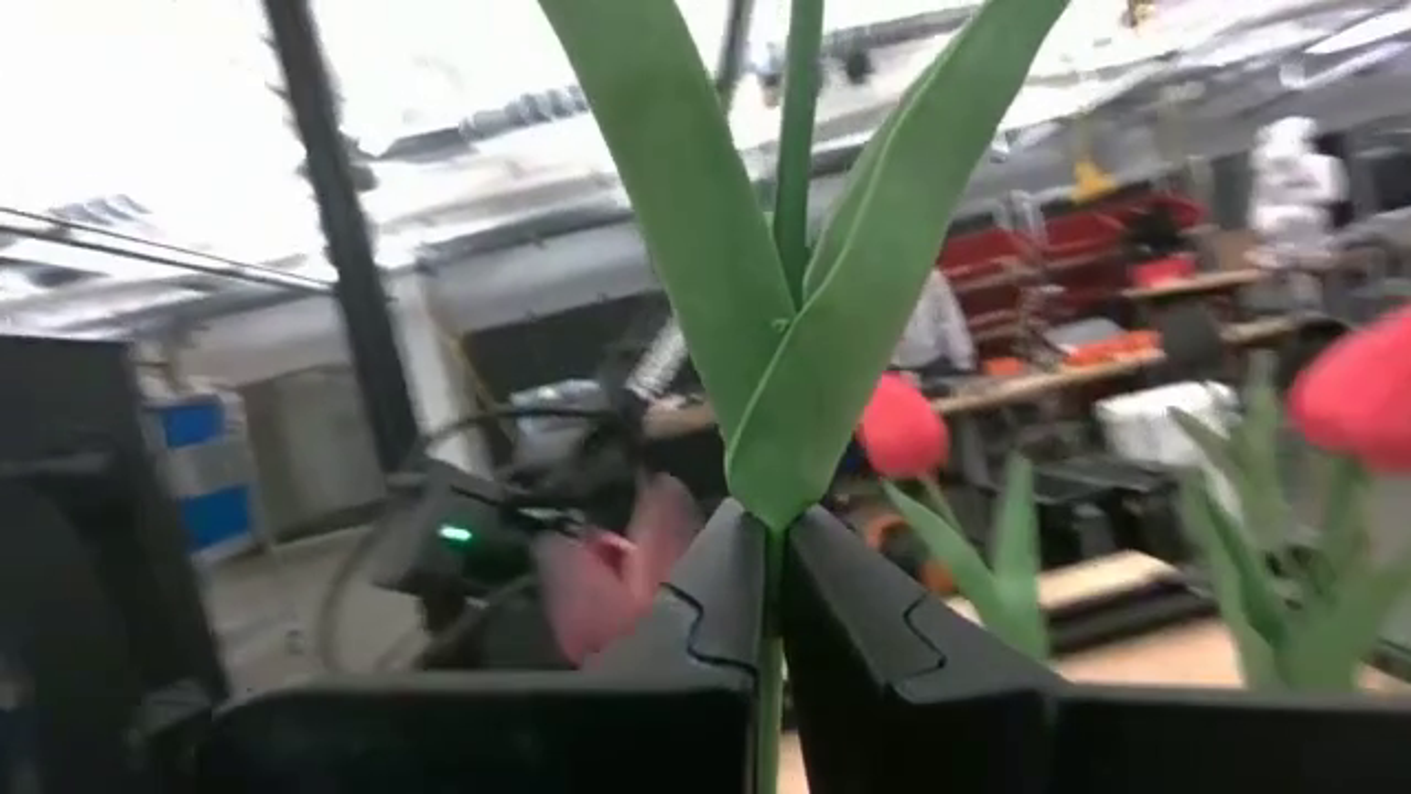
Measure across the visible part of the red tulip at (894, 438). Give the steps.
Physical span ~ 3.6 cm
Endpoints: (869, 464), (928, 405)
Apparent span = sqrt((928 - 869)**2 + (464 - 405)**2) = 83 px
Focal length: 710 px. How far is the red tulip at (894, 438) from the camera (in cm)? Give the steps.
Depth = focal length * physical span / apparent span = 710 * 3.6 / 83 = 30.8 cm
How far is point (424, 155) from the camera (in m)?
4.112
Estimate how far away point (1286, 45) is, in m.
4.382
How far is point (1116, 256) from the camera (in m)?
4.098
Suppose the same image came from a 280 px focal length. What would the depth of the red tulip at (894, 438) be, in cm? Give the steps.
Depth = focal length * physical span / apparent span = 280 * 3.6 / 83 = 12.1 cm
